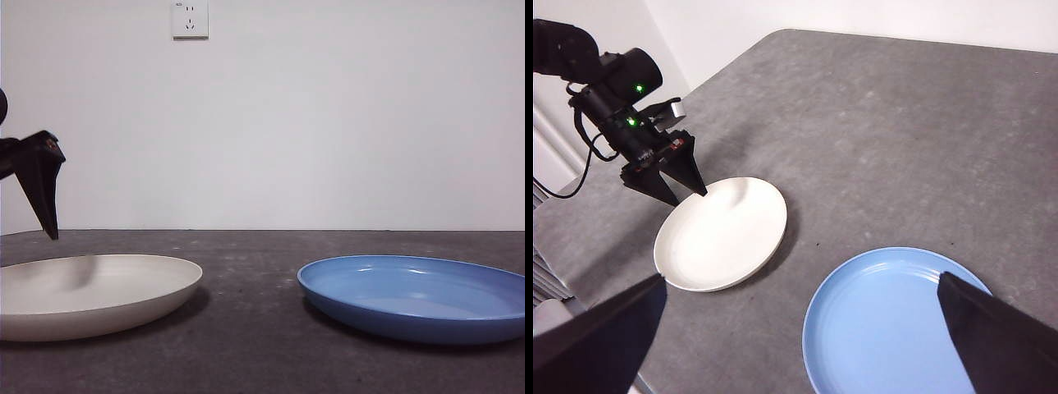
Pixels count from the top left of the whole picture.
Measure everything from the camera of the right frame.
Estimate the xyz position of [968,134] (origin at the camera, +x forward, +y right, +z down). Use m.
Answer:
(0.561, 0.251, -0.093)

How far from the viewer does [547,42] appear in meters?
0.382

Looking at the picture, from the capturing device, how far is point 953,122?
1.923 feet

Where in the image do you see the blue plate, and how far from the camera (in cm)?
(886,321), 40.0 cm

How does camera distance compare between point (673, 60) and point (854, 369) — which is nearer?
point (854, 369)

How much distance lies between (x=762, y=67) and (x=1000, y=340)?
2.830ft

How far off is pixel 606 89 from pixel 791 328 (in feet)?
1.165

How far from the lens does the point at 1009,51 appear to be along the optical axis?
0.673m

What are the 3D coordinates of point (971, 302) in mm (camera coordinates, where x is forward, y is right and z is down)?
(100, 46, 29)

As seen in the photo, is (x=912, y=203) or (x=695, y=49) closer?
(x=912, y=203)

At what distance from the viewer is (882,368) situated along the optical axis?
0.371 m

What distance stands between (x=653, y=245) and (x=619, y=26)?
1041 mm

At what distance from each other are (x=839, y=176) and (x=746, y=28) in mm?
726

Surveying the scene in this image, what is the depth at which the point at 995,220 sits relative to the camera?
0.453m

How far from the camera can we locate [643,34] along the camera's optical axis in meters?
1.341

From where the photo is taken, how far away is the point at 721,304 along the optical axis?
0.472m

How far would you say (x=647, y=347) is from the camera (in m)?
0.111

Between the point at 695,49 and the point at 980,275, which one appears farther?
the point at 695,49
